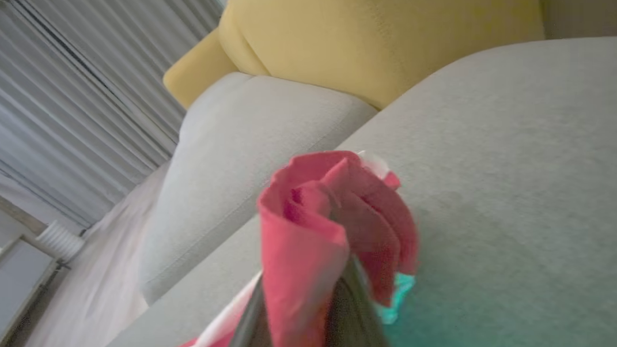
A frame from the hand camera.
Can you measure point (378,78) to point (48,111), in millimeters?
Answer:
~3701 millimeters
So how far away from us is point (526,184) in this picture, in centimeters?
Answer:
Somewhere near 16.7 centimeters.
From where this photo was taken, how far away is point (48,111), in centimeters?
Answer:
Point (48,111) sits about 288.4 centimeters away.
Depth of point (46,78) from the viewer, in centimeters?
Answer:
Point (46,78) sits about 279.4 centimeters away.
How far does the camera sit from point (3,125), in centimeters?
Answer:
Roughly 278.0 centimeters.
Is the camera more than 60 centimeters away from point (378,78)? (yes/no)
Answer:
no
